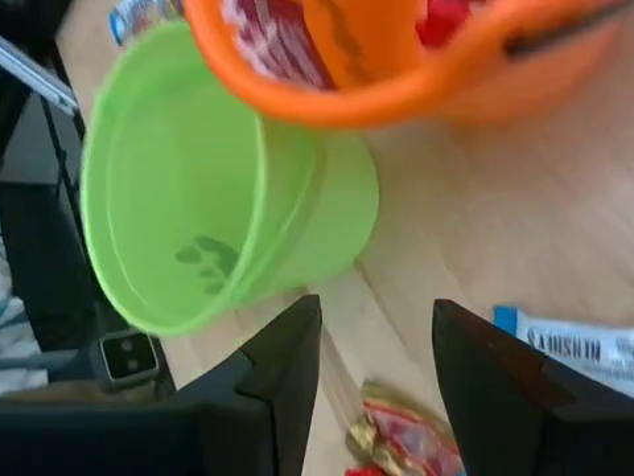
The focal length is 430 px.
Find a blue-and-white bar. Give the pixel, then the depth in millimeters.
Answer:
[614, 351], 176 millimeters

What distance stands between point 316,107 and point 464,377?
0.08 meters

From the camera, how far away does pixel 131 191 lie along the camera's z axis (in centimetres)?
26.4

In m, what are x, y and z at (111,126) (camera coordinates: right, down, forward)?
(-0.116, -0.063, 0.248)

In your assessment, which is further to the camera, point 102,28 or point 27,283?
point 27,283

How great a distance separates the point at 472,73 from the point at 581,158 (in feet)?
0.44

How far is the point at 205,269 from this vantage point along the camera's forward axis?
10.90 inches

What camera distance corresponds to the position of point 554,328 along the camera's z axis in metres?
0.19

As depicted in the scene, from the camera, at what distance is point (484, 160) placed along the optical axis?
222mm

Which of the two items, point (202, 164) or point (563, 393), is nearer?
point (563, 393)

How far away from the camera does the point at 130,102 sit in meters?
0.24

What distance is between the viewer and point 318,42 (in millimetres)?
193

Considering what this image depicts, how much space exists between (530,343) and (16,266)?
234.6 centimetres

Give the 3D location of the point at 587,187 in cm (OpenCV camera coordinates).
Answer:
(12.6, -2.4, 19.2)

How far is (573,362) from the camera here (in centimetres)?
18.6

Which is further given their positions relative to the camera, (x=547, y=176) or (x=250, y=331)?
(x=250, y=331)

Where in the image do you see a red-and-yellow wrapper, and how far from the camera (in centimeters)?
(404, 436), 23.8 centimeters

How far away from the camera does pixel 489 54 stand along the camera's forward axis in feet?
0.29

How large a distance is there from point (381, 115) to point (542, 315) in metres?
0.15
